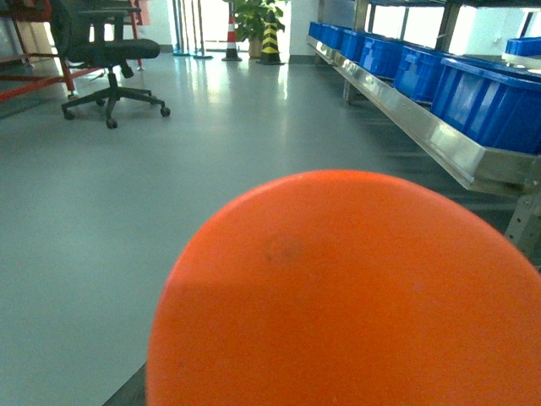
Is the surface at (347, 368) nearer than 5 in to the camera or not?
yes
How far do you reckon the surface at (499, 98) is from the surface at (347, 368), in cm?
93.2 cm
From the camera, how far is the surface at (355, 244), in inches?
3.0 in
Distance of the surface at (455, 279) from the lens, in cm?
7.2 cm
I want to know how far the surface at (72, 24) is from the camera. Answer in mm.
1847 mm
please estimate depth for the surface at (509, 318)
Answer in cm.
6.8 cm
